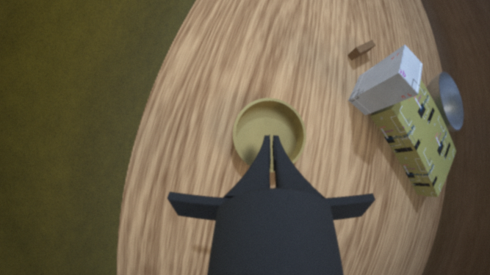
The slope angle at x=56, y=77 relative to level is 90°.
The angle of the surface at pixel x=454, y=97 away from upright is 12°.
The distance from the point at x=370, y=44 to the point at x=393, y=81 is 5 inches.
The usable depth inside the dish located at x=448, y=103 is 2 inches.
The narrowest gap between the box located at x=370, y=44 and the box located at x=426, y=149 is 3 inches.
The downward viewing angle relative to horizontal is 82°.
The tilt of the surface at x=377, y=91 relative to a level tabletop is 90°.
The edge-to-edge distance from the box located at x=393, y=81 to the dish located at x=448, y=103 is 5 inches.
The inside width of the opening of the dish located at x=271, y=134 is 3 inches.
